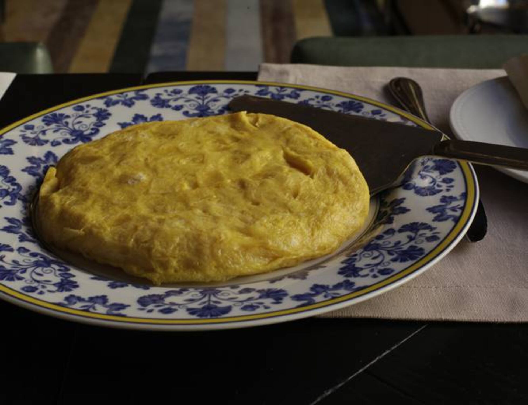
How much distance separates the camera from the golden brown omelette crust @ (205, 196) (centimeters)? 65.1 centimeters or so.
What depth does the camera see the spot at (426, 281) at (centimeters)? 66.5 centimeters, roughly.
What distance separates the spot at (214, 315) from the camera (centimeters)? Its depth is about 57.6 centimeters.
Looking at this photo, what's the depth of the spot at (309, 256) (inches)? I'd say 25.1 inches.
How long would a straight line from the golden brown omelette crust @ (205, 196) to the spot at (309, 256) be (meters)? approx 0.073 meters
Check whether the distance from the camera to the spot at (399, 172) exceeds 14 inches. Yes.
